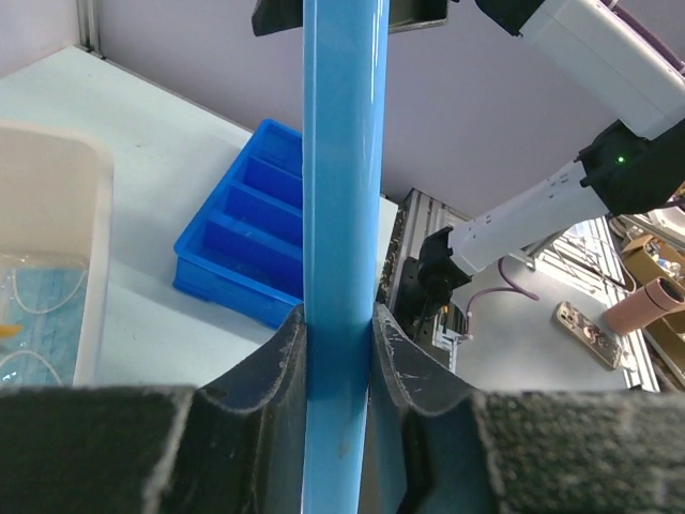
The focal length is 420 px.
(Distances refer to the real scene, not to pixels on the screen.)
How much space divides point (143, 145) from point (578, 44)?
0.648 metres

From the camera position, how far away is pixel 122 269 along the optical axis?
1.825 feet

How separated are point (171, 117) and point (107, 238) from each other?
48.6cm

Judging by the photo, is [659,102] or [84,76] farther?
[84,76]

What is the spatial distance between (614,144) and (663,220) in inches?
41.50

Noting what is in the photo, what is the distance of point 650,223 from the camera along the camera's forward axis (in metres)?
1.235

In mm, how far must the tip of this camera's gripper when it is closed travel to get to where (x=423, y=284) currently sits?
496

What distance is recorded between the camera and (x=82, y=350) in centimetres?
30.9

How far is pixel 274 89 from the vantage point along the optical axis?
83.2 centimetres

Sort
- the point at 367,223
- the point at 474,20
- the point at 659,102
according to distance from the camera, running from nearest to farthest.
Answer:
the point at 367,223 → the point at 659,102 → the point at 474,20

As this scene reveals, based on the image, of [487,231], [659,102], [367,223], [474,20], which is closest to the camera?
[367,223]

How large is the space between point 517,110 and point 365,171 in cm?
74.5

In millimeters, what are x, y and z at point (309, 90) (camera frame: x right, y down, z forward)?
(-10, -46, 113)

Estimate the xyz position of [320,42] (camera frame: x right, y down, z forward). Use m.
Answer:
(-0.007, -0.056, 0.108)

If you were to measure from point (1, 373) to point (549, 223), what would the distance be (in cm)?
63.0

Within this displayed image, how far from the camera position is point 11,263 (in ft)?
1.645

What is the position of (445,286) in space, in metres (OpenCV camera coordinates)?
(0.144, 0.038, 0.605)

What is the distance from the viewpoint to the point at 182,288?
563mm

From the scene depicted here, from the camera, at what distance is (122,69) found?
82.1 cm

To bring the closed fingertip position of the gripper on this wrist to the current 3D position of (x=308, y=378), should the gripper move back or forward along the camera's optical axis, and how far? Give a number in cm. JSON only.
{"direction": "back", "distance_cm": 2.7}

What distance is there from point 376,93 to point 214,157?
70.1 cm

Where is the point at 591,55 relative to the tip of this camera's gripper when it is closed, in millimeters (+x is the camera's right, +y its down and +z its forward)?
(223, -203, 224)

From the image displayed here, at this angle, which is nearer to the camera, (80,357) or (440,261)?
(80,357)

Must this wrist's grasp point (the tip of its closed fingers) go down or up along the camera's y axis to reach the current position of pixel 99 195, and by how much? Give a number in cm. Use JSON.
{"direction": "up", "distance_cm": 8.0}

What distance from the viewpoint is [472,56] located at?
70.8 centimetres

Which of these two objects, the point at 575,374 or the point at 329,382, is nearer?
the point at 329,382

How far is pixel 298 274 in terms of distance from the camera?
620 millimetres
